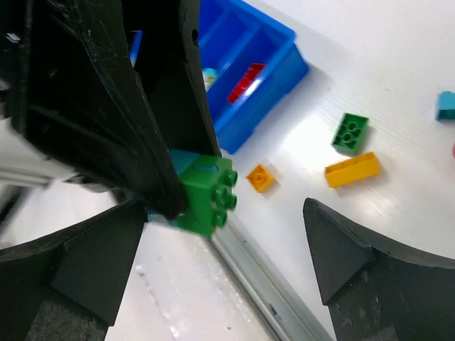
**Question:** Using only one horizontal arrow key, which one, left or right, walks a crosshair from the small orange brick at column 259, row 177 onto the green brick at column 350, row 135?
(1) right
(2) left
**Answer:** 1

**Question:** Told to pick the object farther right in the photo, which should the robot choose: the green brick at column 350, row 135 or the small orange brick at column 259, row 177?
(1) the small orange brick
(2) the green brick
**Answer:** 2

